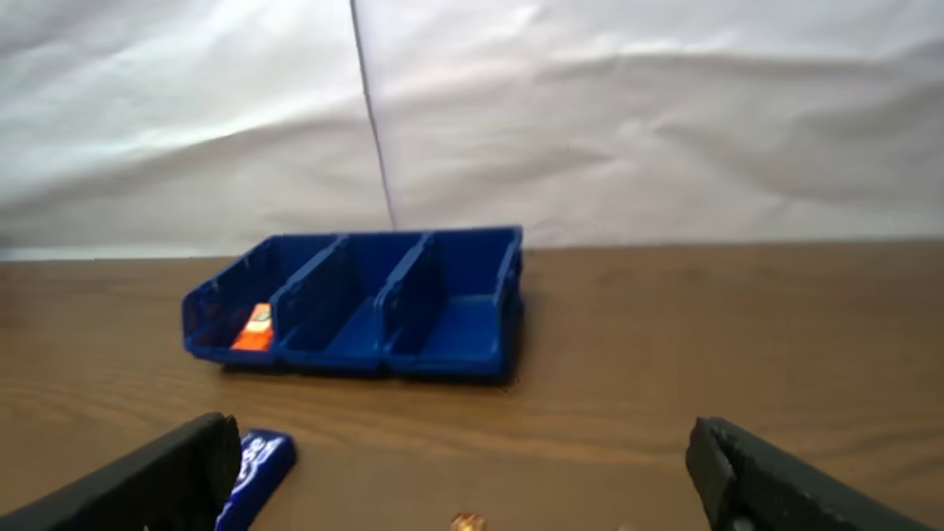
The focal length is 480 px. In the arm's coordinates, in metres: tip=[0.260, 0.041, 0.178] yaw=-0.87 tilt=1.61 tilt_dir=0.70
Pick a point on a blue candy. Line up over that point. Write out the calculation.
Blue candy: pixel (257, 471)
Spot straight below the gripper: below the image
Error right in the image: about -0.168 m
Error up in the image: about 0.147 m
Image right, in the arm's axes = (cos(yaw), sin(yaw)) = (cos(-0.87), sin(-0.87)) = (0.645, -0.764)
Image up, in the arm's axes = (-sin(yaw), cos(yaw)) = (0.764, 0.645)
Move = error right * image right + error up * image up = -0.168 * (0.645, -0.764) + 0.147 * (0.764, 0.645) = (0.004, 0.223) m
Goal = tip + move = (0.260, 0.041) + (0.004, 0.223) = (0.264, 0.264) m
Distance to move = sqrt(0.004^2 + 0.223^2) = 0.223 m
Already lined up (within 0.02 m)? 0.223 >= 0.02, so no
